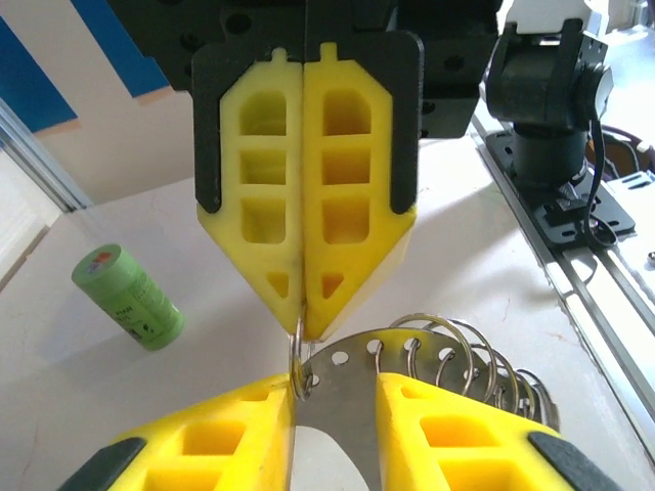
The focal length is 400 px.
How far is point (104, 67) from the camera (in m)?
0.638
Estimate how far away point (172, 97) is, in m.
0.670
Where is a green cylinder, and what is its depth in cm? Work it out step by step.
Location: (128, 298)
Endpoints: (88, 254), (173, 340)
Apparent size = sqrt((173 - 88)^2 + (340 - 254)^2) = 121 px
Actual size: about 11.5 cm
Distance = focal length * actual size / apparent size = 400 * 11.5 / 121 = 38.0 cm
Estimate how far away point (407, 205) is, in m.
0.087
